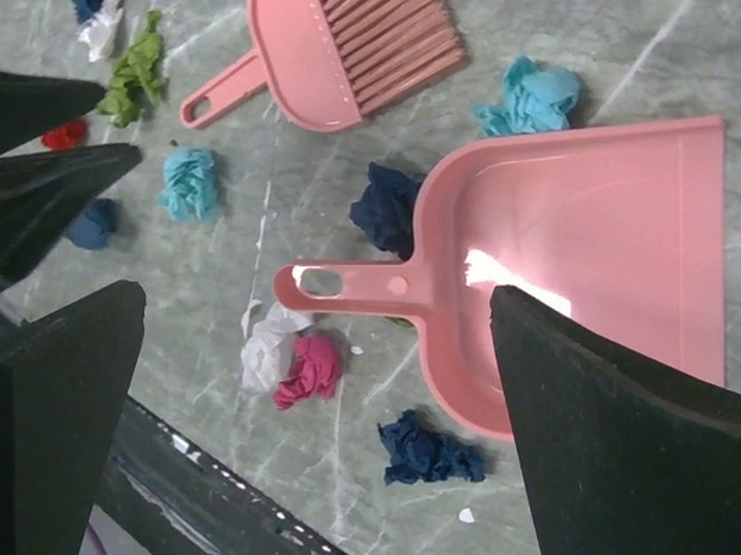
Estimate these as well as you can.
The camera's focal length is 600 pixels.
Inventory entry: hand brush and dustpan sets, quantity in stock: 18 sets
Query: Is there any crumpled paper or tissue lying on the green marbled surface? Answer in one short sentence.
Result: Yes, several crumpled pieces are lying on it.
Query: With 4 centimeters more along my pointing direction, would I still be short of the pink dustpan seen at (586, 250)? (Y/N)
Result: Y.
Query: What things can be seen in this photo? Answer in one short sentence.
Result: There is a pink dustpan, a pink brush, crumpled pieces in several colours, and dark gripper fingers on a green marbled surface.
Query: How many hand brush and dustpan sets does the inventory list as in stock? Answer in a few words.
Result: 18 sets
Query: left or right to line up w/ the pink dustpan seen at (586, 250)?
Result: Right.
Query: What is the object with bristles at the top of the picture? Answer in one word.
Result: Brush
